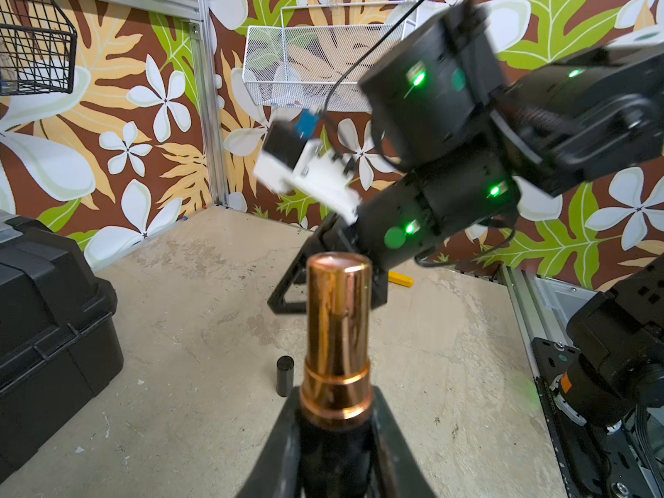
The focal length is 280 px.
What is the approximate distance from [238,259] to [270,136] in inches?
14.95

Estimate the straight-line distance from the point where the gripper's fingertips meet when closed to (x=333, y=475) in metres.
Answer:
0.024

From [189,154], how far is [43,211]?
11.88 inches

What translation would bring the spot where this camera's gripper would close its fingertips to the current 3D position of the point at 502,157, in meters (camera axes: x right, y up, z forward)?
(0.106, 0.103, 0.077)

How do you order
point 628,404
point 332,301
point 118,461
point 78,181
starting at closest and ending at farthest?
1. point 332,301
2. point 118,461
3. point 628,404
4. point 78,181

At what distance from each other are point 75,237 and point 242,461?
18.14 inches

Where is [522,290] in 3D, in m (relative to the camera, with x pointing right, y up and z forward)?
(0.378, -0.076, 0.547)

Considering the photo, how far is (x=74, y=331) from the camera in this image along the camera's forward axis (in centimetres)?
26.2

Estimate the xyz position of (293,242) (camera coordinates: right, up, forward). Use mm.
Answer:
(-85, 15, 621)

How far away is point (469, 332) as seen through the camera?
1.480ft

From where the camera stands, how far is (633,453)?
1.028 ft

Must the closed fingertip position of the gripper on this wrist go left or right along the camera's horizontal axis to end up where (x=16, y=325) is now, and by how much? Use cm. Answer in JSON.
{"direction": "left", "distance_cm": 25.6}

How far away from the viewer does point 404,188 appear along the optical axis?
0.202 meters

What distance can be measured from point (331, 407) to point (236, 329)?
380 mm

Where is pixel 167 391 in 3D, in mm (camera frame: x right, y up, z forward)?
(-192, -157, 334)

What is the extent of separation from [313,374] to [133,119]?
642mm

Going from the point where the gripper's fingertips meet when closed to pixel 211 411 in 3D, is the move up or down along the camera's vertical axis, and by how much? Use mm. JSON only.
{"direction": "down", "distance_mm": 122}

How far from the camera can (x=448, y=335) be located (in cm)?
44.3

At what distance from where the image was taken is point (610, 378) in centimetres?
28.0

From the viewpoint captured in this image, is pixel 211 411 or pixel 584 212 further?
pixel 584 212

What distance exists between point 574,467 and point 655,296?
0.617 ft

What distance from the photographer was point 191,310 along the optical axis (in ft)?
1.440

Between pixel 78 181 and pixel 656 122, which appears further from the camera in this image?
pixel 78 181

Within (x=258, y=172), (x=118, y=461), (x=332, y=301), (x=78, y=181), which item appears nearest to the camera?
(x=332, y=301)

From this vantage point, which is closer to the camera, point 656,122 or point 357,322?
point 357,322

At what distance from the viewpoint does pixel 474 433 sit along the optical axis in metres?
0.326

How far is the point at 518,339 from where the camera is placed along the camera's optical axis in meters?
0.450
